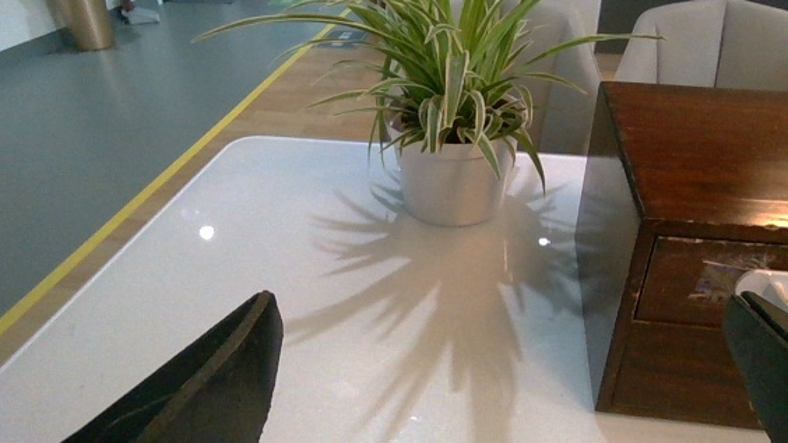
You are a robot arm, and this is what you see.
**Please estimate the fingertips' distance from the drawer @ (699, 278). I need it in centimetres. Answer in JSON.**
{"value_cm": 33.1}

